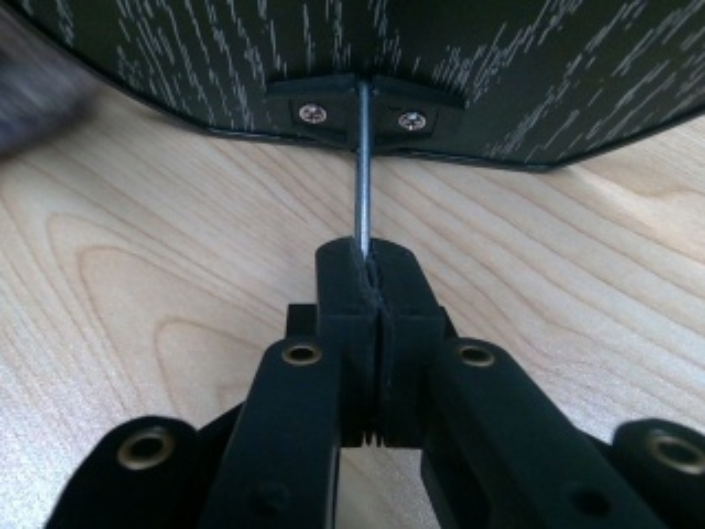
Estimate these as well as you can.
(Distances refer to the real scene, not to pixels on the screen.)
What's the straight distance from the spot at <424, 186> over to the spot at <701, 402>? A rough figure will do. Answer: Approx. 80 mm.
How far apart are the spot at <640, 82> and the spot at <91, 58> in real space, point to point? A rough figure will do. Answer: Approx. 109 mm.
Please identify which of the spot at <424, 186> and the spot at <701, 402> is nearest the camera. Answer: The spot at <701, 402>.
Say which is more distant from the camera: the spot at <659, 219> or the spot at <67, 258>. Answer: The spot at <659, 219>.
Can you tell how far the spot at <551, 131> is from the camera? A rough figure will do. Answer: Approx. 117 mm.
